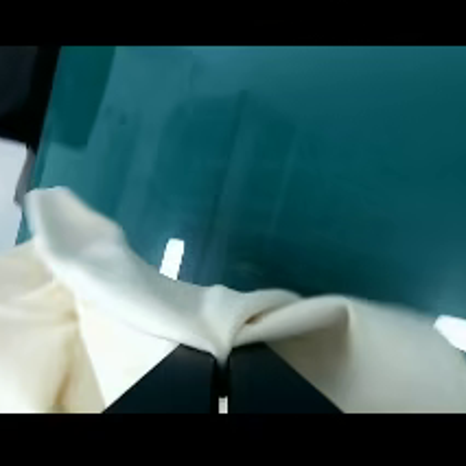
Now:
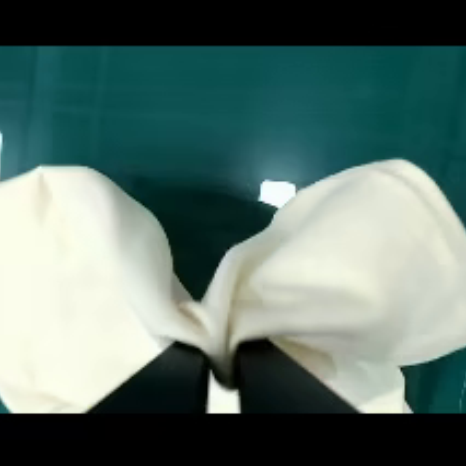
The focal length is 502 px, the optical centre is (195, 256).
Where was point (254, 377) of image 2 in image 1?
on the gripper
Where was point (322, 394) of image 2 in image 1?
on the gripper
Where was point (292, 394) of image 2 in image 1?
on the gripper
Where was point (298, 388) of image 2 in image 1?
on the gripper
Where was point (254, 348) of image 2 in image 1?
on the gripper
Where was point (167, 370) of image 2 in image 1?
on the gripper
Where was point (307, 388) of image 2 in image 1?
on the gripper
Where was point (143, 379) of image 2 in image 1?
on the gripper
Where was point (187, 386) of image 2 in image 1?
on the gripper
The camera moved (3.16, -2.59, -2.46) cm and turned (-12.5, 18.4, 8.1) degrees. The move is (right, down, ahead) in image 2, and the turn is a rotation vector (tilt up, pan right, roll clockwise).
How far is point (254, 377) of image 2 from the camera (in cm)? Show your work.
In image 1: it moves with the camera, so can't triangulate
Depth by eye ≈ 12.7 cm
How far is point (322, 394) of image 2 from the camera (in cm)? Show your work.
In image 1: it moves with the camera, so can't triangulate
Depth by eye ≈ 11.2 cm
